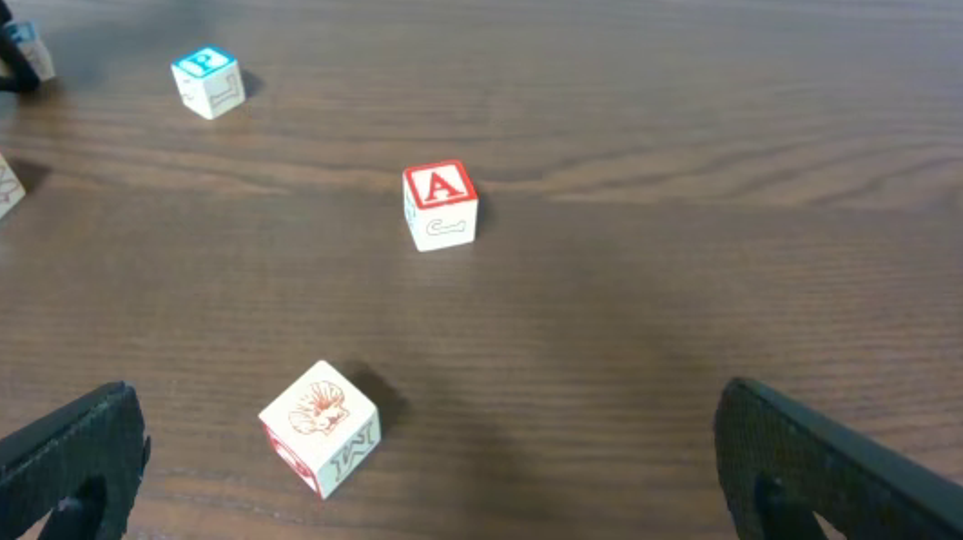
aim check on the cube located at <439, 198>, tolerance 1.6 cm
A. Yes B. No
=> B
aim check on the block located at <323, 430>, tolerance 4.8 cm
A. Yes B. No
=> B
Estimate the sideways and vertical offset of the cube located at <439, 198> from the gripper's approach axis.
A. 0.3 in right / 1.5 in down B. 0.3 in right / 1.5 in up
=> A
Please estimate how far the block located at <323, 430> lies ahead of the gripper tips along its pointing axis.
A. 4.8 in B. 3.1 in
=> B
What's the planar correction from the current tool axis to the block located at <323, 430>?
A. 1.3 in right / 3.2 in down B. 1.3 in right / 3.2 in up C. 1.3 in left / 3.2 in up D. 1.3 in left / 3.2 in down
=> D
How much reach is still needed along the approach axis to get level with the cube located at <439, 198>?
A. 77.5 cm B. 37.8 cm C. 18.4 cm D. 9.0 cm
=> C
